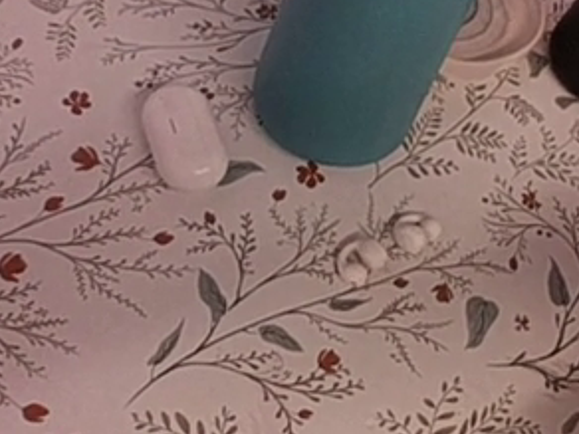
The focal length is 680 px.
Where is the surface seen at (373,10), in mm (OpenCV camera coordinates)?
(36, -91, 287)

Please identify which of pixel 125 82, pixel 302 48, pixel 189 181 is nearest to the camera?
pixel 302 48

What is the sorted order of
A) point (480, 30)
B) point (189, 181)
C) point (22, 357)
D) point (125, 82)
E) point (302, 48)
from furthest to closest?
point (480, 30), point (125, 82), point (189, 181), point (302, 48), point (22, 357)

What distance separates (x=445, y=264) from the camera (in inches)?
14.65

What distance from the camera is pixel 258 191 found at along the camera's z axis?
0.37 meters

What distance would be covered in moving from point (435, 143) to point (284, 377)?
0.594 ft

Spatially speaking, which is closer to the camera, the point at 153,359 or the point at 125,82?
the point at 153,359

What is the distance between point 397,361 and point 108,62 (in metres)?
0.24

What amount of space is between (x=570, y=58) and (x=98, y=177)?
33.6 cm

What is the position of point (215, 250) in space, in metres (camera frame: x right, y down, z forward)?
(-0.038, 0.017, 0.349)

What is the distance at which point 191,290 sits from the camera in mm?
335

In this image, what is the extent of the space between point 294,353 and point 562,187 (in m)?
0.22

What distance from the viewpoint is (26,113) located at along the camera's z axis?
366mm

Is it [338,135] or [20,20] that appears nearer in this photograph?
[338,135]

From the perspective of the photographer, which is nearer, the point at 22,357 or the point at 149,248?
the point at 22,357

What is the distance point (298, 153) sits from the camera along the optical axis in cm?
38.2

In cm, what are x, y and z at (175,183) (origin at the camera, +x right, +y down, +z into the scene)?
(-6.0, -1.7, 35.2)

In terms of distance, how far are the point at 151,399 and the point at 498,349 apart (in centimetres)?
18.3

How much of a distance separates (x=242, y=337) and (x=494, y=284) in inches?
5.76

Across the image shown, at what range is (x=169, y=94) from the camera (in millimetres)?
364

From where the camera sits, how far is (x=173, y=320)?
326 millimetres

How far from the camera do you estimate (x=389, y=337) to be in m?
0.34

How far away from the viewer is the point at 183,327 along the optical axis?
1.066 feet
